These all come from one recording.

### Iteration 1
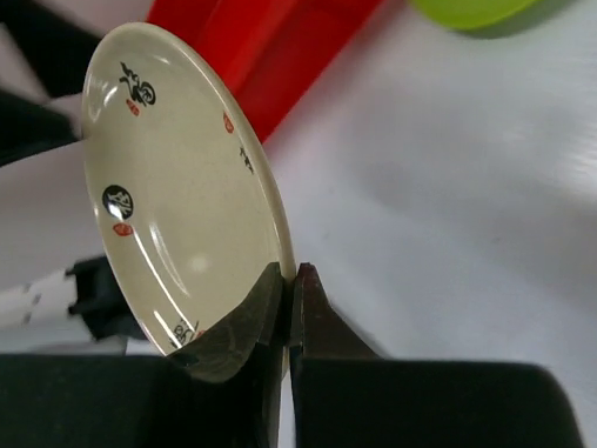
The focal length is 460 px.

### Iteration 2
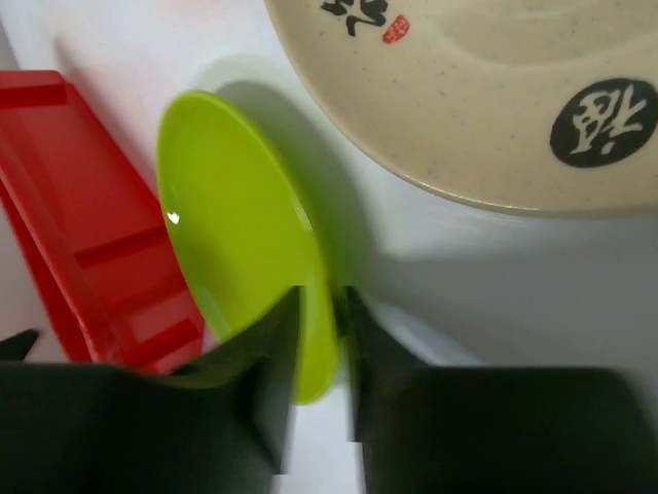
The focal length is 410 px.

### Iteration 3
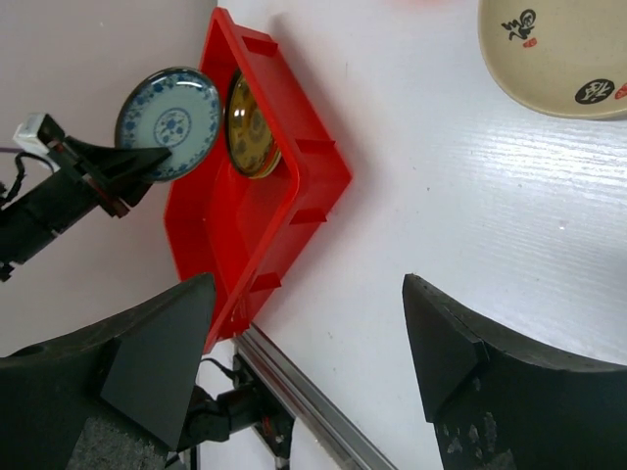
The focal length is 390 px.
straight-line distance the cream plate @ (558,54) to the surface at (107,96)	0.674 m
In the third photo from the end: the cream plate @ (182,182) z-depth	0.201 m
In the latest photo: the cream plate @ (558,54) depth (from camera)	0.229 m
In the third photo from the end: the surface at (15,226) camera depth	0.712 m
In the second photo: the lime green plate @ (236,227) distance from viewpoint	0.203 m
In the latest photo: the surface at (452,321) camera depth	0.094 m
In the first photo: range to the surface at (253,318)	0.097 m
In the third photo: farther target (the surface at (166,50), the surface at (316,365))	The surface at (166,50)
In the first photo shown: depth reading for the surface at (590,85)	0.232 m
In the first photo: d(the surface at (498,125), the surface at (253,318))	0.235 m
